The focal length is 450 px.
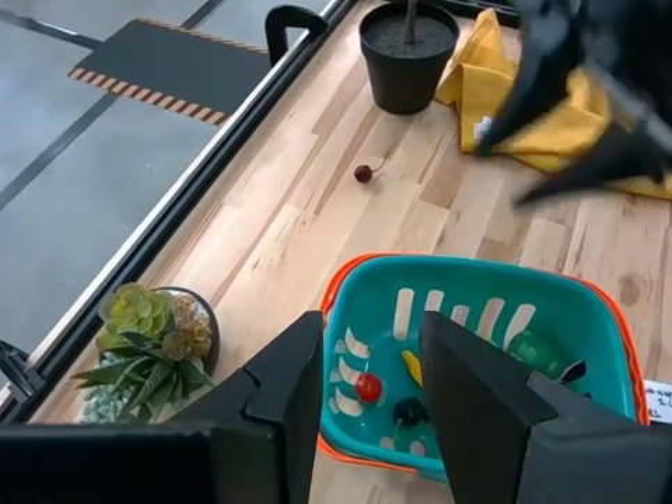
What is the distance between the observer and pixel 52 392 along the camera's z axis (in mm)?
423

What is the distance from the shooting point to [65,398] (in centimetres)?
42.0

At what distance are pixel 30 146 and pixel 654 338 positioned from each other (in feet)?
7.049

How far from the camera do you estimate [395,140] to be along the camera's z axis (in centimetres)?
58.3

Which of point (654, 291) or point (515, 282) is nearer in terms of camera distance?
point (515, 282)

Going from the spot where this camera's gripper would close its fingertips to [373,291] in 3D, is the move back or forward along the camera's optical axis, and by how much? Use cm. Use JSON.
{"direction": "forward", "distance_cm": 28.9}

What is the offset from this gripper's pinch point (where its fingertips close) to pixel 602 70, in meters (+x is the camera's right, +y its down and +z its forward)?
(0.137, -0.121, 0.140)

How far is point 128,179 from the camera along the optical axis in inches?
66.75

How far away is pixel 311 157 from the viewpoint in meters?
0.573

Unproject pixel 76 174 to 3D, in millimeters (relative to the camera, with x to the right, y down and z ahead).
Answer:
(-992, -297, 1728)

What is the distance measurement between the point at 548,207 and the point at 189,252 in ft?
1.338

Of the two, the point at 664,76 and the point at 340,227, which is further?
the point at 340,227

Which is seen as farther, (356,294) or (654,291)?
(654,291)

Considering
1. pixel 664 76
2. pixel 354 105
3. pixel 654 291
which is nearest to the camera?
pixel 664 76

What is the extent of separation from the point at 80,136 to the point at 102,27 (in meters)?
0.793

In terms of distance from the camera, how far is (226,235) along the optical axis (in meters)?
0.513

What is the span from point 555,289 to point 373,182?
0.254 meters

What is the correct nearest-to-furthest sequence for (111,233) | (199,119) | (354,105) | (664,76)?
(664,76)
(354,105)
(111,233)
(199,119)

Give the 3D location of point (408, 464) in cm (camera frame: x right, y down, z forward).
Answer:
(4.6, 13.5, 28.6)

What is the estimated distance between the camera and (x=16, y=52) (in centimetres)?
219.4

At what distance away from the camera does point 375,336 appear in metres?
0.436

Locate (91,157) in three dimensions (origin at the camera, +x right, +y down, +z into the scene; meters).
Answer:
(-0.956, -0.370, 1.770)

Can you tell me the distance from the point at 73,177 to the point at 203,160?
1.445m

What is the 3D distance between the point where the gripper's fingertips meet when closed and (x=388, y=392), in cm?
32.2

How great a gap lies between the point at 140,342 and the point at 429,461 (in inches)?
8.65

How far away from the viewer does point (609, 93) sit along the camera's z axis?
0.247 m

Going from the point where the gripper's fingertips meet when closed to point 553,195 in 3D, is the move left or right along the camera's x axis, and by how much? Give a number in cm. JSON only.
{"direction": "right", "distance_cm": 11.8}
